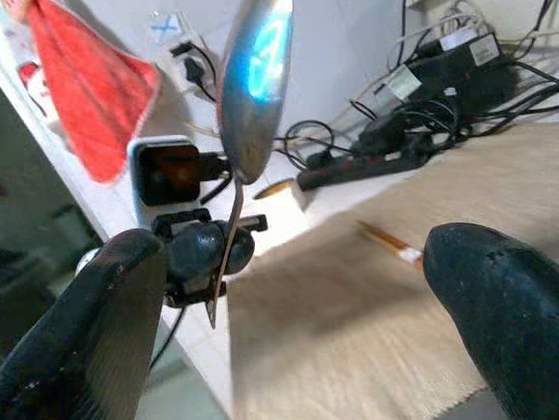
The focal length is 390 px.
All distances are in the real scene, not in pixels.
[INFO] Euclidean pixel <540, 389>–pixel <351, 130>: 76cm.
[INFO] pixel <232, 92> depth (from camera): 13cm.
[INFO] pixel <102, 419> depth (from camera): 6cm.
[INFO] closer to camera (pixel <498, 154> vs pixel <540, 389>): Pixel <540, 389>.
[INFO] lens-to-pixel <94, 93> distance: 66cm.
